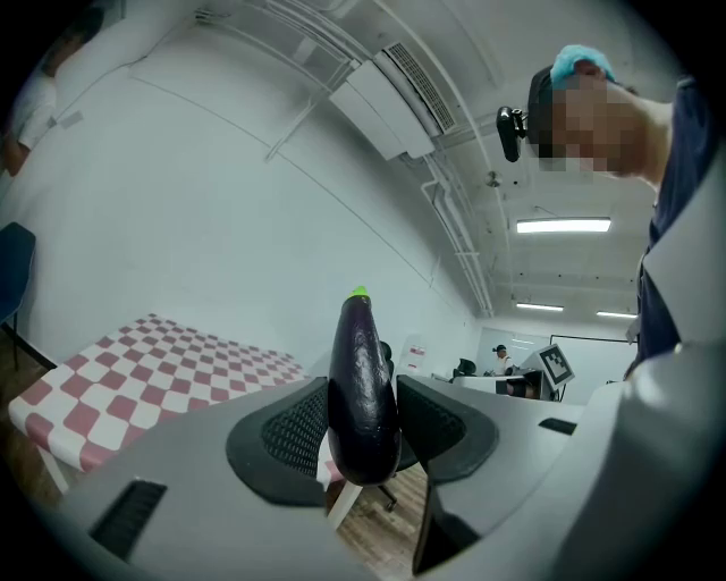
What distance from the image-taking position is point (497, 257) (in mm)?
3444

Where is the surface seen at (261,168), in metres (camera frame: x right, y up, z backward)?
(-0.726, 0.897, -0.986)

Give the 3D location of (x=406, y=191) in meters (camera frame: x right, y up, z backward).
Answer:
(0.631, 1.390, -2.136)

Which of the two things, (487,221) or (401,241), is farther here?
(487,221)

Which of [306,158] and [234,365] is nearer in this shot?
[234,365]

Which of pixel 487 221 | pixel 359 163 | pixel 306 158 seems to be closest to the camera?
pixel 306 158

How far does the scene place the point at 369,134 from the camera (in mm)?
1333

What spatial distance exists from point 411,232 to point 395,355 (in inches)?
66.04

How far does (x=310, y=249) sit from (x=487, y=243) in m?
3.814

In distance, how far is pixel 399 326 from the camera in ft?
7.081

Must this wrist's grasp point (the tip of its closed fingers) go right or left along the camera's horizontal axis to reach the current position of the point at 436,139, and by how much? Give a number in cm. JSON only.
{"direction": "right", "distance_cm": 77.3}

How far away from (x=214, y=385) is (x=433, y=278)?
288.4 centimetres

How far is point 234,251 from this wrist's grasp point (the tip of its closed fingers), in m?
1.221

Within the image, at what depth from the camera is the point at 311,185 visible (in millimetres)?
1268

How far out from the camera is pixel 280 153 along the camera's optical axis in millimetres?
1058

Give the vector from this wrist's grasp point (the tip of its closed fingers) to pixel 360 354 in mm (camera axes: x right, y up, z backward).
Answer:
(-9, 9, -5)

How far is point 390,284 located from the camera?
1994 millimetres

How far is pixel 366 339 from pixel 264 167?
4.848 ft

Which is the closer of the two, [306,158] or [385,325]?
[306,158]

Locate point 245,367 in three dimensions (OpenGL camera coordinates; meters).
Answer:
(-0.579, -0.381, -0.723)

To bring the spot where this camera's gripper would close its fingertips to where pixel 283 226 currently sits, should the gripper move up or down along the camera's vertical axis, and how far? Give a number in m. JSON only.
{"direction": "up", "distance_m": 0.532}

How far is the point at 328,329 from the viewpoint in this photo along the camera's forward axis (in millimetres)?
1464

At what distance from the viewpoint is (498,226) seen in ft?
8.816

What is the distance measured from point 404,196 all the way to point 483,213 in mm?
1768

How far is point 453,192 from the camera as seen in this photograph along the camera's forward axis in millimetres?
1817

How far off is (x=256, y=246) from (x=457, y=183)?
2381mm

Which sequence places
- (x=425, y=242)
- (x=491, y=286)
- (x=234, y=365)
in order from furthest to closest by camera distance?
1. (x=491, y=286)
2. (x=425, y=242)
3. (x=234, y=365)
